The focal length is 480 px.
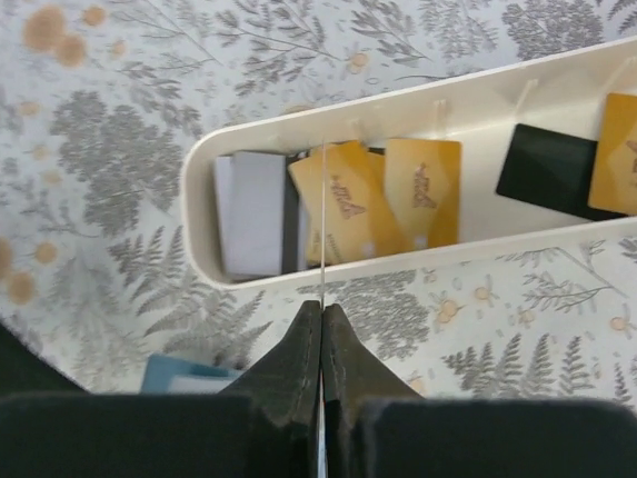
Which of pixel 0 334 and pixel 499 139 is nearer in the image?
pixel 0 334

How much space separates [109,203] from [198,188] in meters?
0.14

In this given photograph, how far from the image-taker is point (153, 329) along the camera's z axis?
388 millimetres

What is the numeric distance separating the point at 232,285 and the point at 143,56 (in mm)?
250

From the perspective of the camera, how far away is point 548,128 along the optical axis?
0.33 m

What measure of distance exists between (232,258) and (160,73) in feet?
0.65

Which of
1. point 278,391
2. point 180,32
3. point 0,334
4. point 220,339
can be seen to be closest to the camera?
point 278,391

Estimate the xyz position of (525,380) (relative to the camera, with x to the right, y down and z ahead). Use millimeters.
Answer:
(139, 96, 318)

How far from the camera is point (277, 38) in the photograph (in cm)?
39.7

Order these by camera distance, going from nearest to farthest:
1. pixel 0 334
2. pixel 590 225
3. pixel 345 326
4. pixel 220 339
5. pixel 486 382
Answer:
pixel 345 326
pixel 590 225
pixel 0 334
pixel 486 382
pixel 220 339

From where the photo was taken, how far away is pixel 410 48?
1.210ft

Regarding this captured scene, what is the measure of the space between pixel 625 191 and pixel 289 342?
283 mm

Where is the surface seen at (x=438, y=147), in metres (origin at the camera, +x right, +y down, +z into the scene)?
(0.086, -0.066, 0.346)

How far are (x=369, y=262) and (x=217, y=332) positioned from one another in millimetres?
160

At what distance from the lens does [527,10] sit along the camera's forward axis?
35.1 centimetres

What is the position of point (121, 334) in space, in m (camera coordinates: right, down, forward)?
(-0.162, 0.078, 0.395)

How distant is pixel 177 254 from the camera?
392 mm

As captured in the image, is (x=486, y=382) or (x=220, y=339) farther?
(x=220, y=339)

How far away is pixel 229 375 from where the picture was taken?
350 millimetres

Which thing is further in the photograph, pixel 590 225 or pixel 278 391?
pixel 590 225

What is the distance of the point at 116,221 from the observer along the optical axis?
0.41 metres

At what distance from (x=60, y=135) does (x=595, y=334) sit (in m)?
0.46

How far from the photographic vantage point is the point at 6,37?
469 mm
